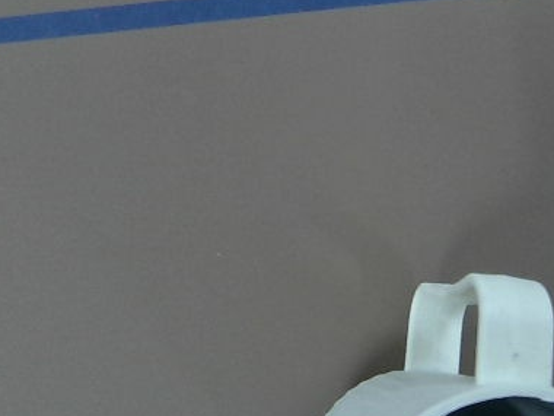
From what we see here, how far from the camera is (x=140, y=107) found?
25.6cm

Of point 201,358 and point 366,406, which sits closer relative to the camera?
point 366,406

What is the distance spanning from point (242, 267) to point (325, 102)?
0.226ft

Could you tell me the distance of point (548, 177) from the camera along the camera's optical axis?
0.817 ft

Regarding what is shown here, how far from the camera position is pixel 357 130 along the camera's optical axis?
25.2cm

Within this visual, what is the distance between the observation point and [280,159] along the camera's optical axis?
25.3cm

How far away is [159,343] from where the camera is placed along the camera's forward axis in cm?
25.4

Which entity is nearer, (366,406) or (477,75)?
(366,406)

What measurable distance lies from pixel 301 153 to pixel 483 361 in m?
0.105

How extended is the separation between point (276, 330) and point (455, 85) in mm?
113

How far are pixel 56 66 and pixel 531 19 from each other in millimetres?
179

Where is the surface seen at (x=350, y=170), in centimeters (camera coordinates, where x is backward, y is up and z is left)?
(-25.2, 1.4, -2.7)

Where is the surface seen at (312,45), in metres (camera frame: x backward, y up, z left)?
(-0.253, 0.061, -0.013)

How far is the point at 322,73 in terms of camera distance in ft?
0.830

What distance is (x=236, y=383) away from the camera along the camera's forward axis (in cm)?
25.3

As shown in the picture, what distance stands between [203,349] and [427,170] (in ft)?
0.351

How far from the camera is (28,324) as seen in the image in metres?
0.256

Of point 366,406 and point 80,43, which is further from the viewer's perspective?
point 80,43

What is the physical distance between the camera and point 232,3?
0.835ft

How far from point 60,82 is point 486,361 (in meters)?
0.180

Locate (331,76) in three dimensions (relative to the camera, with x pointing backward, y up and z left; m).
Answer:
(-0.253, 0.049, -0.020)
